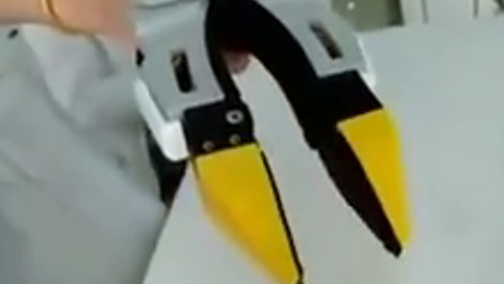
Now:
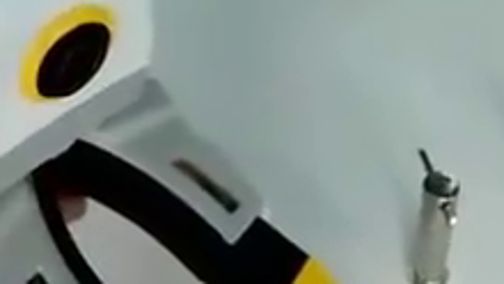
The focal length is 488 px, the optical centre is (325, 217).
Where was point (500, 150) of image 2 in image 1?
out of view
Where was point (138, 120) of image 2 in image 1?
moved
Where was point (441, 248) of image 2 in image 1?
out of view
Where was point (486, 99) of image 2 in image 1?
out of view
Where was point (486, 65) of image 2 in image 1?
out of view
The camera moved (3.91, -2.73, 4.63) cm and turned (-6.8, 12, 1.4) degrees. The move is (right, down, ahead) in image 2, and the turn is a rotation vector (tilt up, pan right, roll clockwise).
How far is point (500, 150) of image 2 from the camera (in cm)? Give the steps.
Match in image 1: out of view, so can't triangulate
Estimated depth ≈ 27.0 cm
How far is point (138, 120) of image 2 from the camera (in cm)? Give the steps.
Match in image 1: it moved, so can't triangulate
Estimated depth ≈ 15.1 cm
